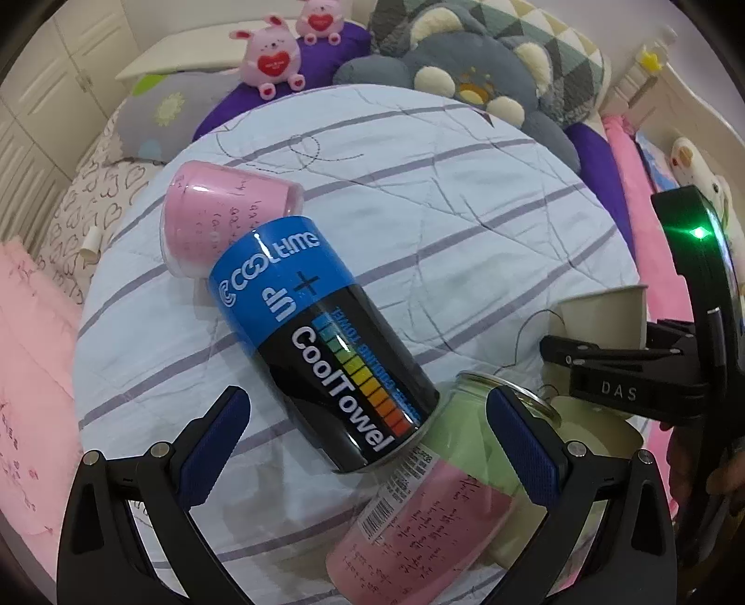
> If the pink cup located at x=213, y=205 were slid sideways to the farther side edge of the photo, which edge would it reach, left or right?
right
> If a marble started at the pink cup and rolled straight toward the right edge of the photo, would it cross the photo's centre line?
yes
